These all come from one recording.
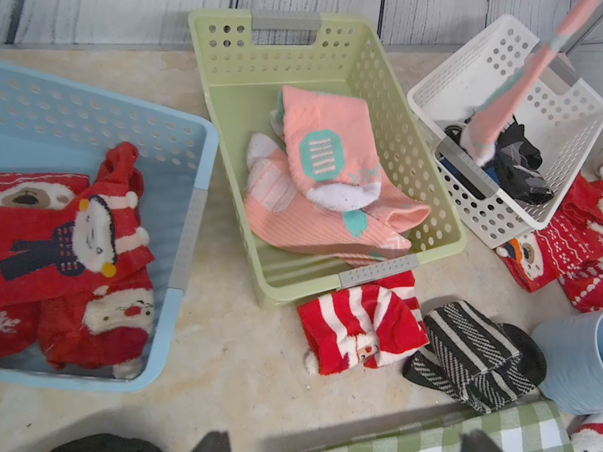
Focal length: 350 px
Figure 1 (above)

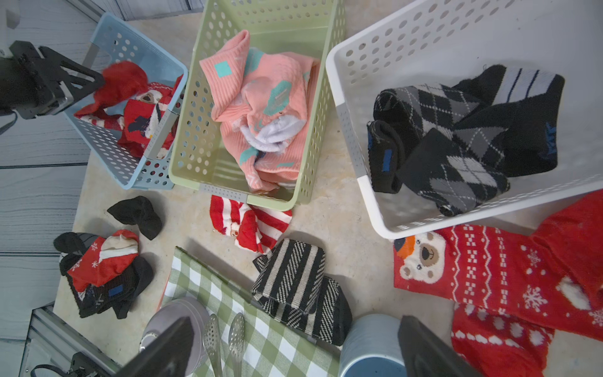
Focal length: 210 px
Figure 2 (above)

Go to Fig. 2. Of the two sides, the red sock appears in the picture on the right.
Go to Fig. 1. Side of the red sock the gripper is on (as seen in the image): right
